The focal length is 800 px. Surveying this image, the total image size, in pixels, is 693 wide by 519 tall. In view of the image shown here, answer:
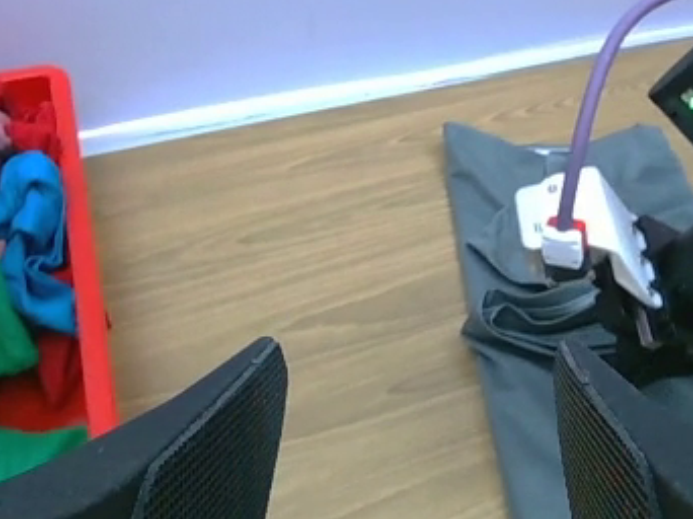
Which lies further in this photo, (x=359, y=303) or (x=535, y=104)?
(x=535, y=104)

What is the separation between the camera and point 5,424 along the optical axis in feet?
1.616

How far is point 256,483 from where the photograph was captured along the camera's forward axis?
0.427 feet

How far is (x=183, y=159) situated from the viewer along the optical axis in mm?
679

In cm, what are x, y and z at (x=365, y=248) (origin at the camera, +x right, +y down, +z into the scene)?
(1.6, -0.8, 60.2)

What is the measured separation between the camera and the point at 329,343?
541mm

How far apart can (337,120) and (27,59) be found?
0.819 feet

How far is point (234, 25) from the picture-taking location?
680mm

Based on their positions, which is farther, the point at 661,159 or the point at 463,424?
the point at 661,159

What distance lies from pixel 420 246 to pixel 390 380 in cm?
12.5

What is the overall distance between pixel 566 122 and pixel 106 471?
67.5cm

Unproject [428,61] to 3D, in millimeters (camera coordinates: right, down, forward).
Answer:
(80, -192, 767)

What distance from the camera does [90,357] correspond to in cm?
43.8

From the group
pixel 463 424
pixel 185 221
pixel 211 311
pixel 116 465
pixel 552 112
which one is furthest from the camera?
pixel 552 112

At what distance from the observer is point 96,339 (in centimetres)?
44.6

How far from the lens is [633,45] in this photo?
31.53 inches

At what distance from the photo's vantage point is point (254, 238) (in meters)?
0.614

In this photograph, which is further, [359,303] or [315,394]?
[359,303]

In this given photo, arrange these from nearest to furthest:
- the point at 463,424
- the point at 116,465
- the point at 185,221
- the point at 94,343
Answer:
the point at 116,465
the point at 94,343
the point at 463,424
the point at 185,221

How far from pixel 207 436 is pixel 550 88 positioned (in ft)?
2.300

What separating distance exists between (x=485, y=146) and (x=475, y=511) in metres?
0.320

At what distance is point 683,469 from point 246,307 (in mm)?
496

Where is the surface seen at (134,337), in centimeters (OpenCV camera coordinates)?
(-13.9, 5.2, 55.0)
